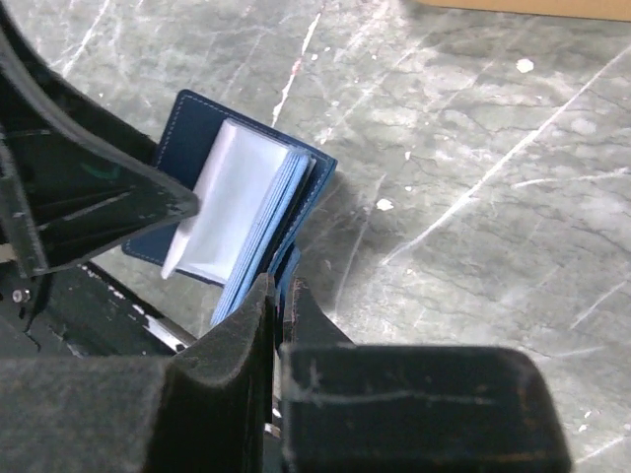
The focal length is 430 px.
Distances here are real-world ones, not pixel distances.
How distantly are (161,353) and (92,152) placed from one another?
0.557ft

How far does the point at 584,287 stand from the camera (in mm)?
199

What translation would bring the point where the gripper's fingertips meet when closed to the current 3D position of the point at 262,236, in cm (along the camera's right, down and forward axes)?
(-1.3, -1.8, 3.6)

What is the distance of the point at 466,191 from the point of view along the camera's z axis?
0.22 m

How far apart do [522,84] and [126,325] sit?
293mm

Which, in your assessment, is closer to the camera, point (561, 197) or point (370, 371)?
point (370, 371)

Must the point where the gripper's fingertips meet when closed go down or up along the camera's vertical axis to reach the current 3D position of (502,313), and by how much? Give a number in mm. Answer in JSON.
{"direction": "down", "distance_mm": 20}

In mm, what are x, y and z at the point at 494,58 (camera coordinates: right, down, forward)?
(88, -88, 213)

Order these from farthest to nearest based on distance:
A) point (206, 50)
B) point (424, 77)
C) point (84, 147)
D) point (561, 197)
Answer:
1. point (206, 50)
2. point (424, 77)
3. point (561, 197)
4. point (84, 147)

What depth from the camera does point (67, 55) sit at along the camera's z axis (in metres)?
0.33

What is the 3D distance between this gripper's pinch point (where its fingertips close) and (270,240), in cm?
3.9

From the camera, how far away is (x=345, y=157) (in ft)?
0.80

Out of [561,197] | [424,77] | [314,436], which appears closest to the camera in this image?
[314,436]

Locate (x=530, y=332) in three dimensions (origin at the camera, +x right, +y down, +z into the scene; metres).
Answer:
(0.104, 0.046, 0.208)

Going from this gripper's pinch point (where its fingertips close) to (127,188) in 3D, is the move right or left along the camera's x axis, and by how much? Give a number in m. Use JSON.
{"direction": "left", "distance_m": 0.077}

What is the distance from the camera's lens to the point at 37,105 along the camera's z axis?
150mm

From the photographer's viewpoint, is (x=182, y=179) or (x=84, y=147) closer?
(x=84, y=147)

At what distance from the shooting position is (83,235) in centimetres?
19.4

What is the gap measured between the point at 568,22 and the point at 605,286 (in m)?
0.12

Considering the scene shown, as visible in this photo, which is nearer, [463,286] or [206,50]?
[463,286]

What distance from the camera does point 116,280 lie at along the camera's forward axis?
31.6 centimetres

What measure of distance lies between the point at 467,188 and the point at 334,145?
0.08 metres

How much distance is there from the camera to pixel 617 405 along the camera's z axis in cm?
19.5

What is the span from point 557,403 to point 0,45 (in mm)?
269

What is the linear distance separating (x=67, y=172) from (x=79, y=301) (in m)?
0.19

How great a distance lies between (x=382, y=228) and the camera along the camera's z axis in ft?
0.77

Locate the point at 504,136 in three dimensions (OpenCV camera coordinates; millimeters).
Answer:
(93, -49, 212)
